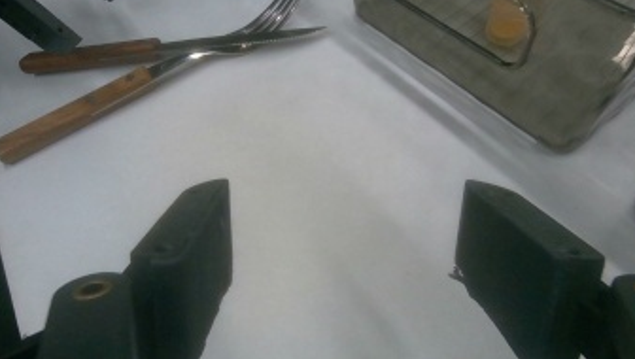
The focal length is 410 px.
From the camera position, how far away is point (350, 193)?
0.641 ft

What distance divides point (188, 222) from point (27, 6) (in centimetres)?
21.2

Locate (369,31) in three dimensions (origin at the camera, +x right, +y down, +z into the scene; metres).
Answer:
(0.031, -0.090, 0.248)

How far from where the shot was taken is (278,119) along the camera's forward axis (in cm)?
22.4

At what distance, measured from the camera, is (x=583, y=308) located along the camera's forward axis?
69 mm

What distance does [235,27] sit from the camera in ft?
0.883

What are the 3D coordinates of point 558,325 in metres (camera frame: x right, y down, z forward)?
(0.041, 0.025, 0.071)

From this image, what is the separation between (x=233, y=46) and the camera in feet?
0.819

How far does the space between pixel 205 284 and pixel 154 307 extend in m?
0.013

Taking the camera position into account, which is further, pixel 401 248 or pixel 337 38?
pixel 337 38

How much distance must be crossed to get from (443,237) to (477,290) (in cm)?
8.7

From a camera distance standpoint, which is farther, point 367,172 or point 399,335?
point 367,172

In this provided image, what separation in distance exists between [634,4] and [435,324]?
0.208 meters

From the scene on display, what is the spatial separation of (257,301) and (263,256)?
20 millimetres

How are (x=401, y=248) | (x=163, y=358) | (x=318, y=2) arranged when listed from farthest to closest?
(x=318, y=2) → (x=401, y=248) → (x=163, y=358)

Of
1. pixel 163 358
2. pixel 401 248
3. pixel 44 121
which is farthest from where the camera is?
pixel 44 121

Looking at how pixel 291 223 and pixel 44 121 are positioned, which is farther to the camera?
pixel 44 121

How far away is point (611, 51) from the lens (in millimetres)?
139

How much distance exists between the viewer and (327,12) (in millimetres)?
263

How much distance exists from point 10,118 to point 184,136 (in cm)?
12.6

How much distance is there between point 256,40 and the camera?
0.817ft

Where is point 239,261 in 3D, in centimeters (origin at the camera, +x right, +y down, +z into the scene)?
(-3.6, 3.7, 18.5)

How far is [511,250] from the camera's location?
0.081 meters
